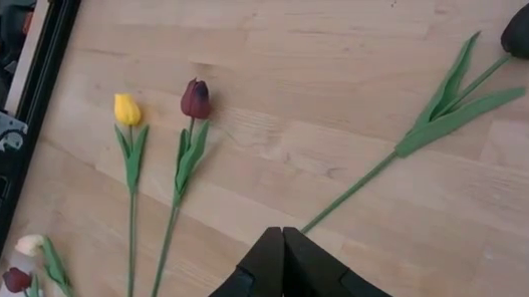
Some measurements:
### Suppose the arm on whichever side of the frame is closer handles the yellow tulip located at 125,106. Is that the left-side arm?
yes

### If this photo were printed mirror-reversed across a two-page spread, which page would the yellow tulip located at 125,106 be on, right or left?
right

